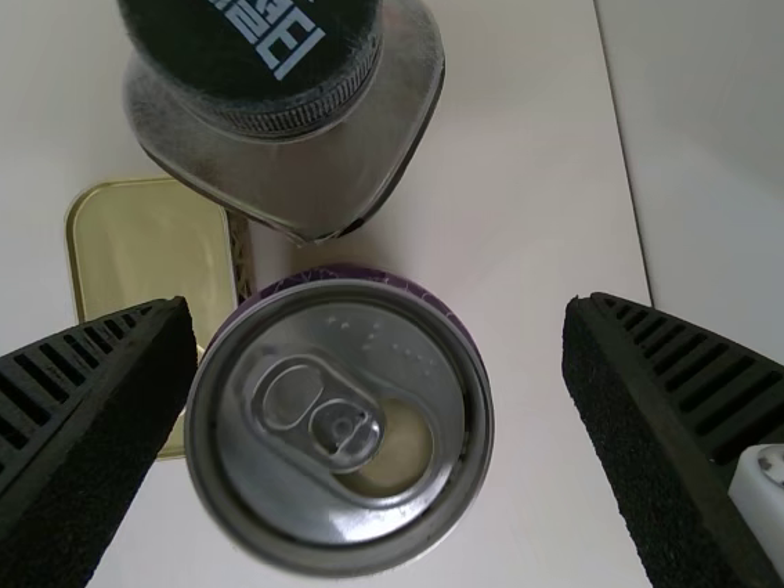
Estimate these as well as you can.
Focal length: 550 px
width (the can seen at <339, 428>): 2 inches.
